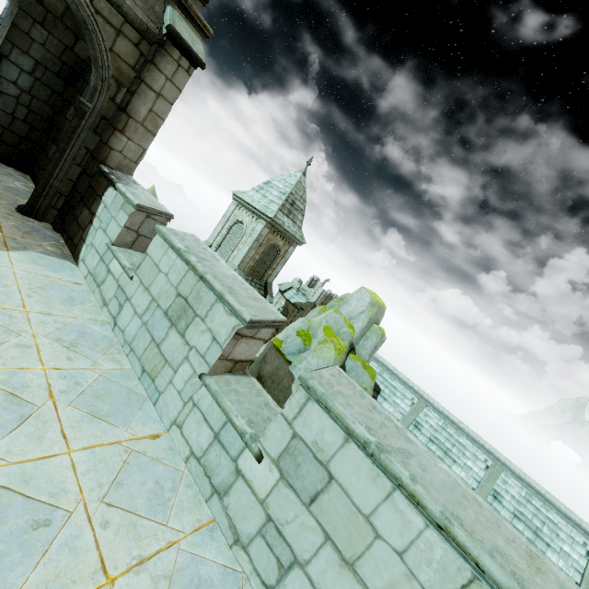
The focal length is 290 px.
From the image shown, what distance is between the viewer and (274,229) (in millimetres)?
24344

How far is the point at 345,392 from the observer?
2756mm

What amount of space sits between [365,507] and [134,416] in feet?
8.43

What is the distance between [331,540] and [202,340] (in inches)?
88.5

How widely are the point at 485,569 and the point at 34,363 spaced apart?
4.20m

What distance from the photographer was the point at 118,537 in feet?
7.33

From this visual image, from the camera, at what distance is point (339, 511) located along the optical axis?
7.51 feet

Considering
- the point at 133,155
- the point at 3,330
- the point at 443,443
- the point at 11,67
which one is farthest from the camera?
the point at 443,443

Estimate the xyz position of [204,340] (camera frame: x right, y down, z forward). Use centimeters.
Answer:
(-104, 53, 340)

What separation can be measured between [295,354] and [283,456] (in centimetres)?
1193

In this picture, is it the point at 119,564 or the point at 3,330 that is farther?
the point at 3,330

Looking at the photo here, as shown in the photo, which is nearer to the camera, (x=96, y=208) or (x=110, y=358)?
(x=110, y=358)

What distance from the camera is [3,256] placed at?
4.32m

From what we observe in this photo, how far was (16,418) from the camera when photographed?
8.27ft

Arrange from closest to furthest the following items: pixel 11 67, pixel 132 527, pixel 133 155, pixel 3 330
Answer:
pixel 132 527 → pixel 3 330 → pixel 133 155 → pixel 11 67

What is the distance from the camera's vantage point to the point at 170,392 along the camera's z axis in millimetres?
3492

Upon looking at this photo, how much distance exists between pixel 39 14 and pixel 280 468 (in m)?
10.5

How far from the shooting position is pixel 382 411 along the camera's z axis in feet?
9.12

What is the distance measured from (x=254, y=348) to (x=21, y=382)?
2271 mm

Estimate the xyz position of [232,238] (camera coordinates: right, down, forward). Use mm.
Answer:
(-5326, -4774, 25250)

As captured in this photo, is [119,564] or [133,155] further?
[133,155]

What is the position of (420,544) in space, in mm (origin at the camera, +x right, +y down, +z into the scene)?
(849, 1689, 1991)

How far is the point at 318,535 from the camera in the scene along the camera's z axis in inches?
91.5
